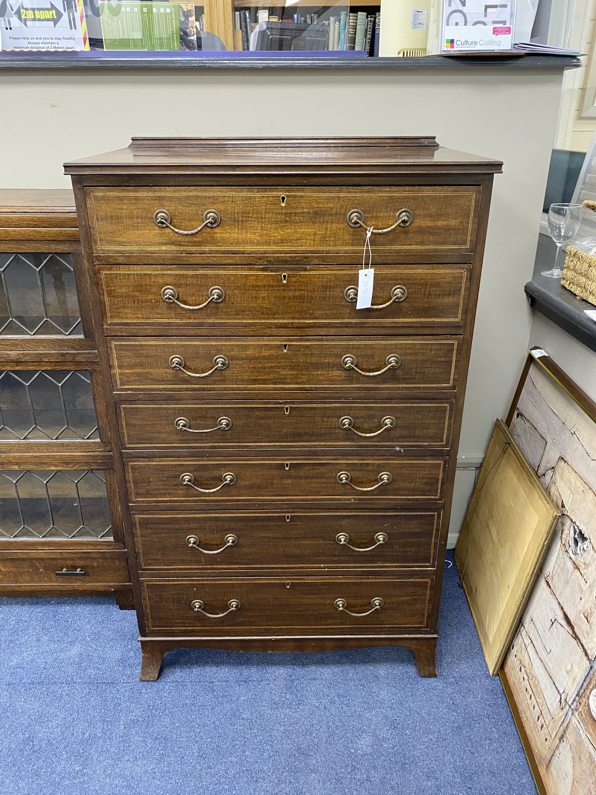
farther of the wooden drawer front seen at 282,223 and the gilt picture frame seen at 502,543: The gilt picture frame.
the wine glass seen at 562,231 depth: 190cm.
the mahogany chest of drawers seen at 284,380 span across: 73cm.
length of the wooden drawer front seen at 282,223: 74cm.
the mahogany chest of drawers seen at 284,380 maximum length: 104cm.
the wine glass seen at 562,231 grip opening: 7cm.
the mahogany chest of drawers seen at 284,380 ↔ the wooden drawer front seen at 282,223 distance: 32cm.
